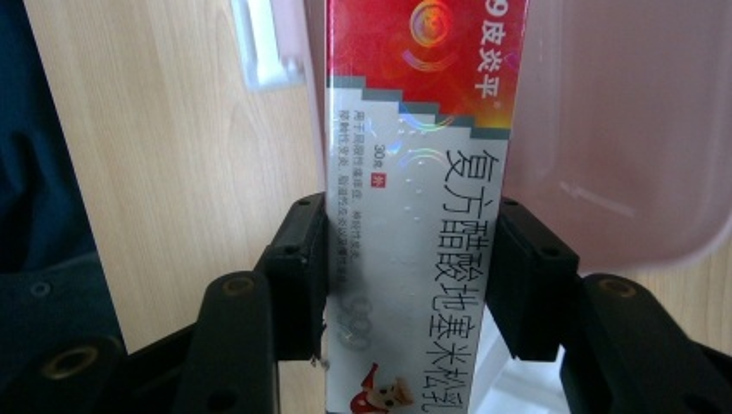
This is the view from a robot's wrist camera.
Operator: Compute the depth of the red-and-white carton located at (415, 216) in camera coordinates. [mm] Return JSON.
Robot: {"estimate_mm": 88}
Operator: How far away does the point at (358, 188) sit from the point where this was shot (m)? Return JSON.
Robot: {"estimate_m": 0.088}
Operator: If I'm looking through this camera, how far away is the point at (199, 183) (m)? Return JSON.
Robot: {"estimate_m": 0.271}
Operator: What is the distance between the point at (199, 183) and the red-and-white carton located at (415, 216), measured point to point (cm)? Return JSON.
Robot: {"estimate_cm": 22.6}
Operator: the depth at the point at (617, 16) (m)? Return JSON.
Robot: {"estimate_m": 0.240}
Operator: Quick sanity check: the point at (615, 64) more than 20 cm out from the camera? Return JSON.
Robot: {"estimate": true}
